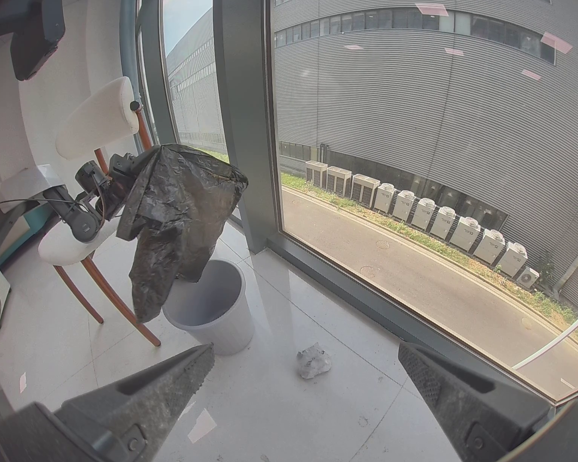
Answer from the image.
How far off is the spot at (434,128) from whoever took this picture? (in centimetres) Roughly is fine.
about 35 centimetres
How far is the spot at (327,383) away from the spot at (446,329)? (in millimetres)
about 424 millimetres
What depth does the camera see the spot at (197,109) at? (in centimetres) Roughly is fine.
about 116 centimetres
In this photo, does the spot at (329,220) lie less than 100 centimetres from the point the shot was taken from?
yes
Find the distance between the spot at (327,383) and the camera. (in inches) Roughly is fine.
about 18 inches
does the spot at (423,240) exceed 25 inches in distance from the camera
no
